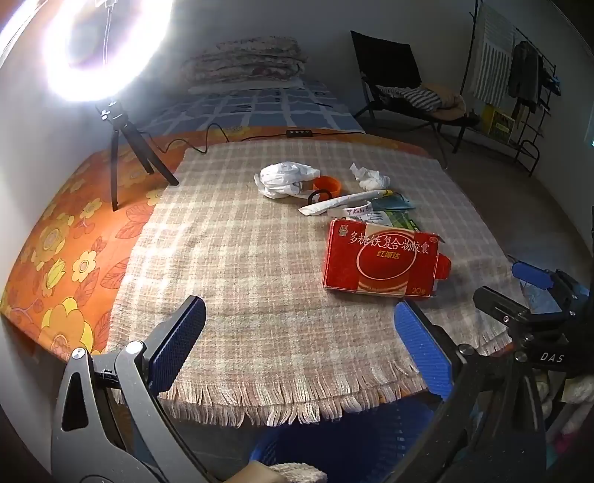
Of the red medicine box at [382, 256] and the surface at [312, 220], the camera is farther from the surface at [312, 220].
Relative to the camera, the surface at [462, 287] sits at a depth of 12.3 inches.
Of the two, the surface at [335, 417] and the checked cloth at [259, 282], the one nearest the camera is the surface at [335, 417].
In terms of distance to the camera, between the surface at [307, 266] and the surface at [463, 188] the larger belongs to the surface at [463, 188].
The surface at [142, 284] lies at a distance from the red medicine box at [382, 256] of about 12.3 inches.
Relative to the camera, the surface at [353, 139] sits at a depth of 27.1 inches.
The Euclidean distance from the checked cloth at [259, 282] to the surface at [353, 139] measures 23.6 inches.
Along the camera's viewing axis, the surface at [142, 284] is 10.1 inches out.
